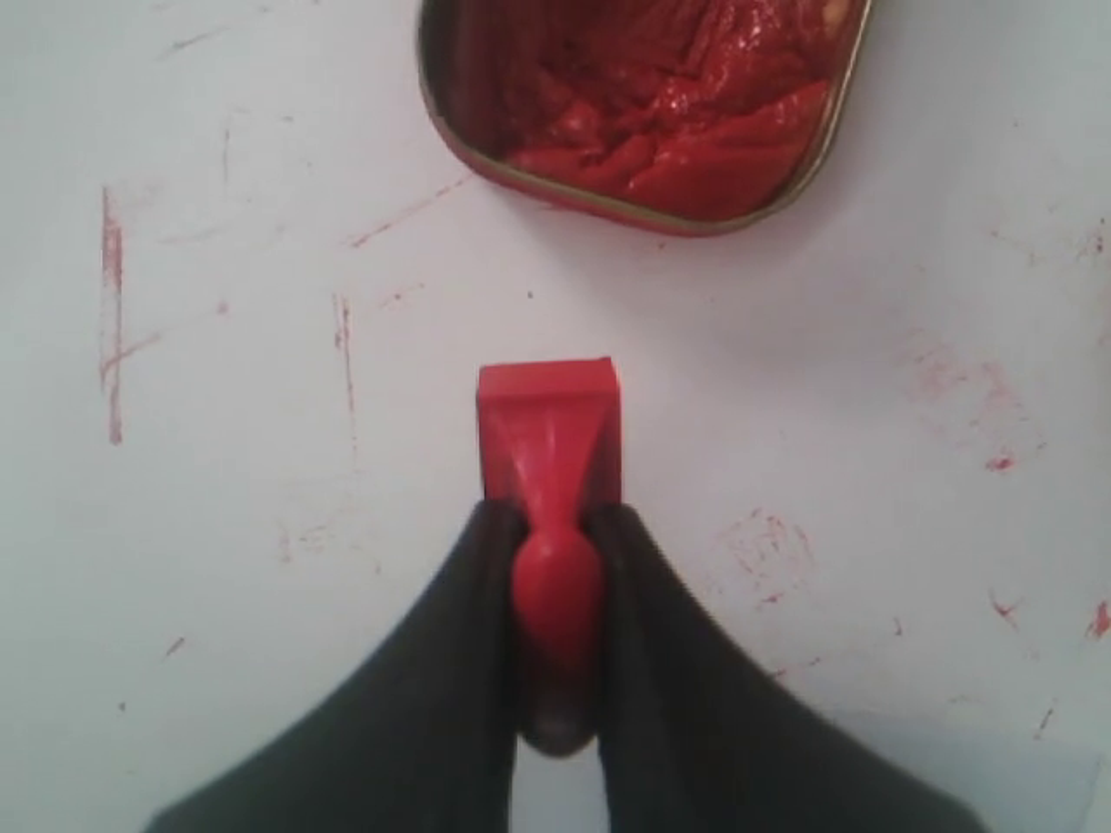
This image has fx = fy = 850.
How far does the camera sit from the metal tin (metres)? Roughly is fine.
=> 0.16
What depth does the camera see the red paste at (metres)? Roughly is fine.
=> 0.17
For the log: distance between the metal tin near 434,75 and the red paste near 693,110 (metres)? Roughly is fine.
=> 0.05
